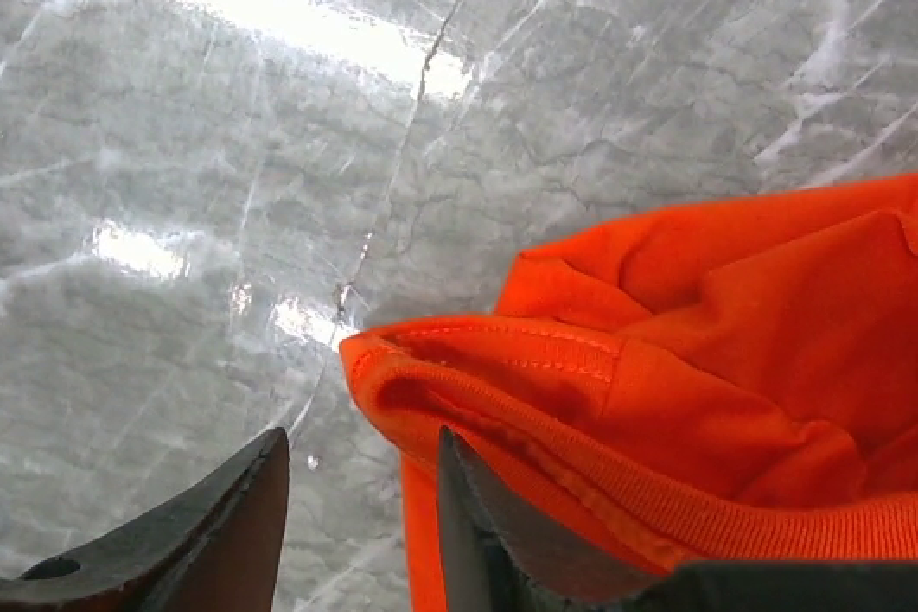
Q1. Check the distance from my fingertips to the orange cloth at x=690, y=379. Don't use digits.
A1. eight centimetres

